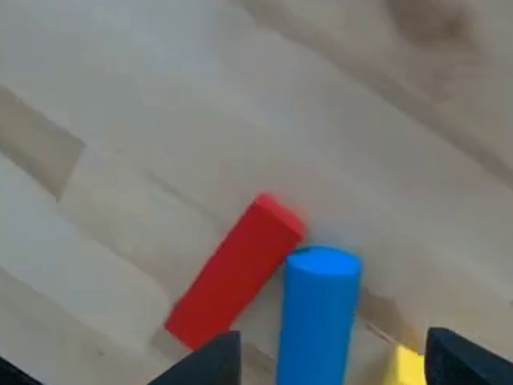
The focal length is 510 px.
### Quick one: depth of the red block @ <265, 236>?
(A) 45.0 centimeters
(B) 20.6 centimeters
B

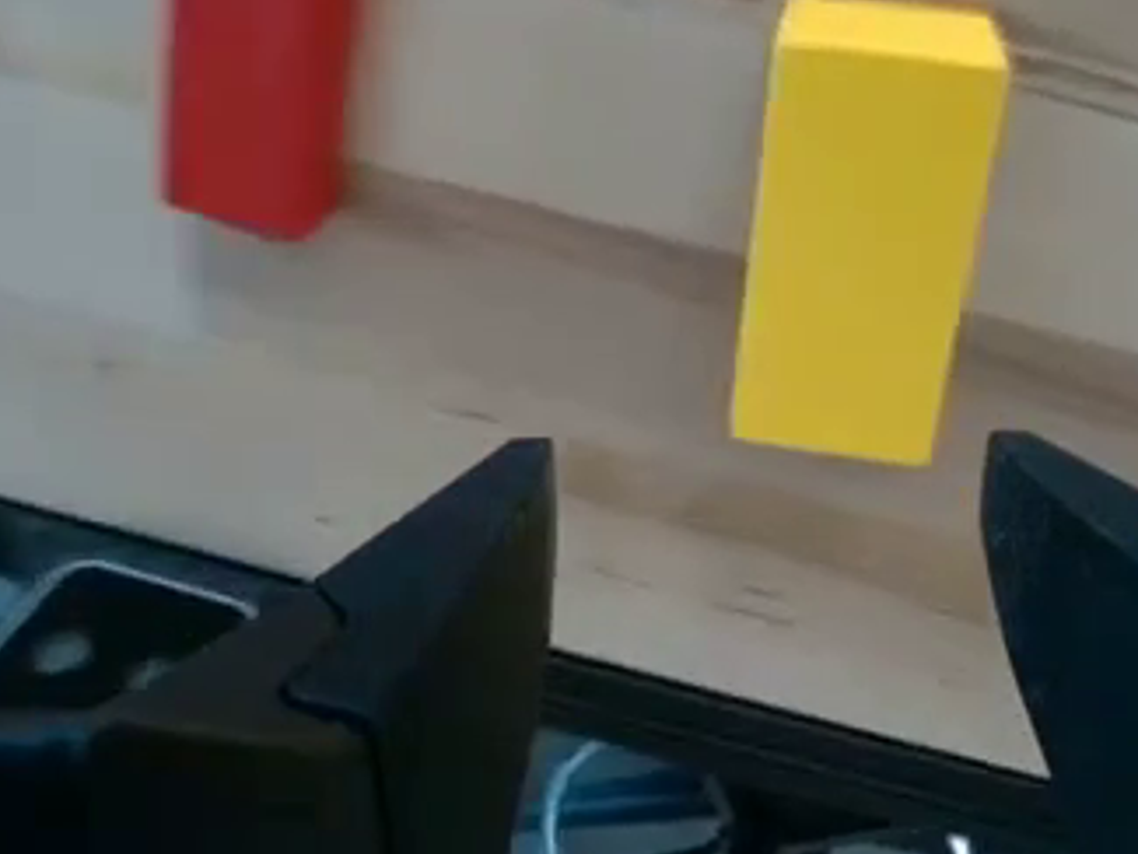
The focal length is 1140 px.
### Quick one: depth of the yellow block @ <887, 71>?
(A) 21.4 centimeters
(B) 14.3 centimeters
B

